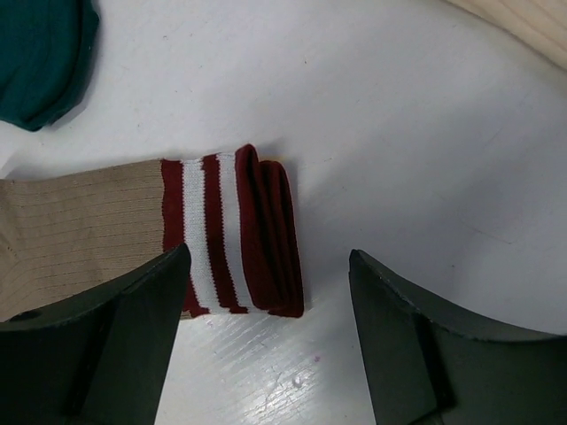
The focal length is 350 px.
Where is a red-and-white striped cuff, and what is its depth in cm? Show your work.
Position in the image: (227, 201)
Opposite edges: (218, 154), (238, 312)
Apparent size = sqrt((238 - 218)^2 + (312 - 154)^2) = 159 px
Actual size ≈ 7.5 cm
Depth = focal length * actual size / apparent size = 350 * 7.5 / 159 = 16.5 cm
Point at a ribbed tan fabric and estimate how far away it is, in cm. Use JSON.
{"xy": [75, 230], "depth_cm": 18.1}
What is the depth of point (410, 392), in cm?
7.7
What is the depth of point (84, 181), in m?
0.177
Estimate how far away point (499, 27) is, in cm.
13.4
